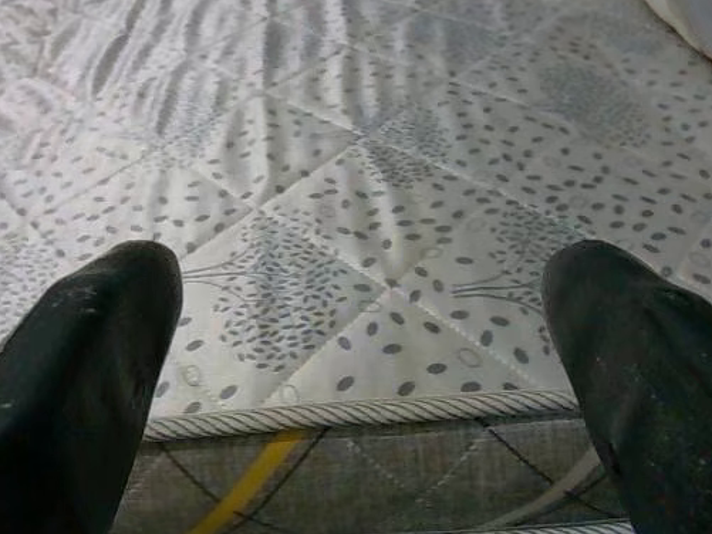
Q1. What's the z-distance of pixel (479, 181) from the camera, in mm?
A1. 352mm

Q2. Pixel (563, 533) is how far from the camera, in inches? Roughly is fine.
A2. 11in

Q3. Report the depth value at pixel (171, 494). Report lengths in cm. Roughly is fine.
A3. 26cm

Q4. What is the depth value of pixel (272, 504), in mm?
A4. 261mm

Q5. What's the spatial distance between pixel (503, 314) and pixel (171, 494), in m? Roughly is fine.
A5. 0.18m

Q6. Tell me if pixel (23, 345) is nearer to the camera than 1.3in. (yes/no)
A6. no

